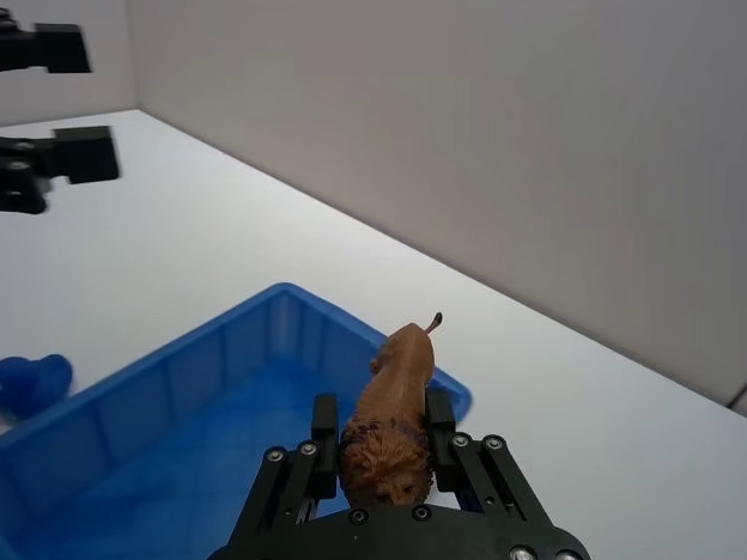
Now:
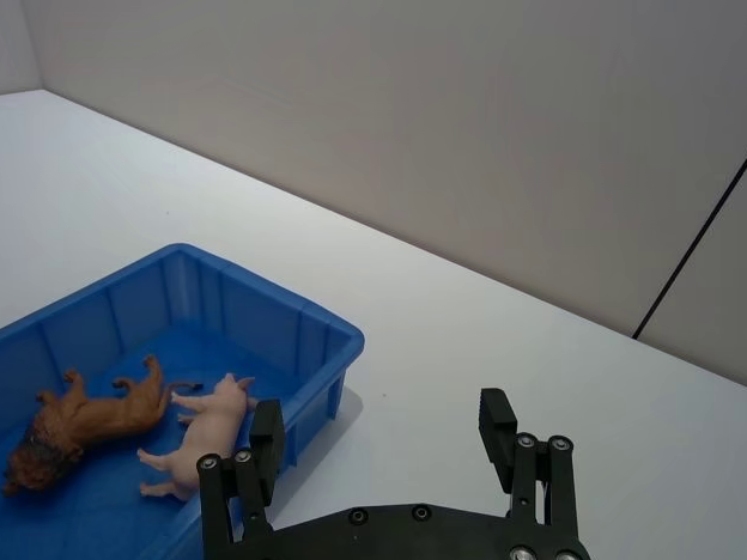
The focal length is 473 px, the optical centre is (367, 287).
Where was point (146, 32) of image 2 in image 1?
[244, 64]
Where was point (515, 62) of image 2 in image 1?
[623, 121]
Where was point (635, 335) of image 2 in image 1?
[727, 403]
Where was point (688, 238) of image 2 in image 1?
out of view
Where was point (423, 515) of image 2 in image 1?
on the gripper
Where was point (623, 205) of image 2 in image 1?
[727, 271]
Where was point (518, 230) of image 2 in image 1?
[608, 284]
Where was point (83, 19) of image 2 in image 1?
[184, 48]
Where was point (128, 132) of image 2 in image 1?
[216, 154]
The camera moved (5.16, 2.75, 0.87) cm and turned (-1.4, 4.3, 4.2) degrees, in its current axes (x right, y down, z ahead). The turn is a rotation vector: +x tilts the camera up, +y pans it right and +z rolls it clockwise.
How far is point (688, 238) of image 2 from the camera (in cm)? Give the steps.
Same point in image 1: out of view, so can't triangulate
Estimated depth ~ 40.5 cm
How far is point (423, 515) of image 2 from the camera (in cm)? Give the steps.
Same point in image 1: it moves with the camera, so can't triangulate
Estimated depth ~ 11.2 cm
